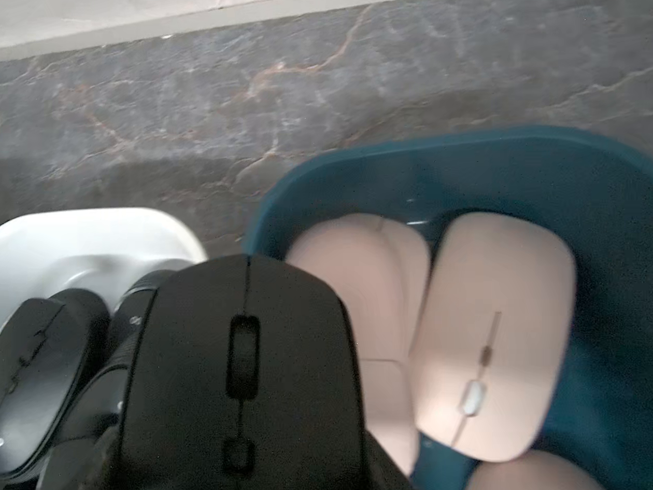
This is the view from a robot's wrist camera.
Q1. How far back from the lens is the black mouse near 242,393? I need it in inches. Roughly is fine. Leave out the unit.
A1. 3

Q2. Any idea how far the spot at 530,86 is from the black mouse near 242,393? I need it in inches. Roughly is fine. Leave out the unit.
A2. 10

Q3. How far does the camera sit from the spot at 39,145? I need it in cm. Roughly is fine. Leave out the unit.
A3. 25

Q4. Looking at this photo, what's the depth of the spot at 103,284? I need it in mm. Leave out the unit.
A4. 212

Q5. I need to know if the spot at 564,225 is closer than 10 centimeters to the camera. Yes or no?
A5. No

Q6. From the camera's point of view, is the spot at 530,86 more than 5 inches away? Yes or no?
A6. Yes

